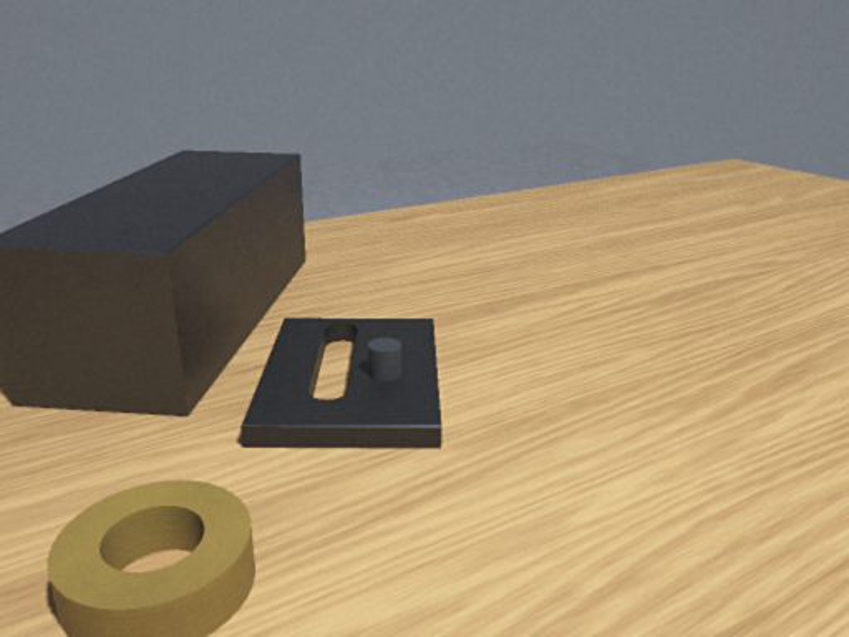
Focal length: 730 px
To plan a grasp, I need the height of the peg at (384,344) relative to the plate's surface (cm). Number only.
1.5
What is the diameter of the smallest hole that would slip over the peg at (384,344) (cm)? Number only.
1.6
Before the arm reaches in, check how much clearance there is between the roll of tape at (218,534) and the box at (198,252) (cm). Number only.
7.7
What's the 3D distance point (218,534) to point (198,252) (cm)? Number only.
15.0
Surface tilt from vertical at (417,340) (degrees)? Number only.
90
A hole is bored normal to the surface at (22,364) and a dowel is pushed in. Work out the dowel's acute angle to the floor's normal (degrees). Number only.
90
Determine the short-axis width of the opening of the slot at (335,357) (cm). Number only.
1.8
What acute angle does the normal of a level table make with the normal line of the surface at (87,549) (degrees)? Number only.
0
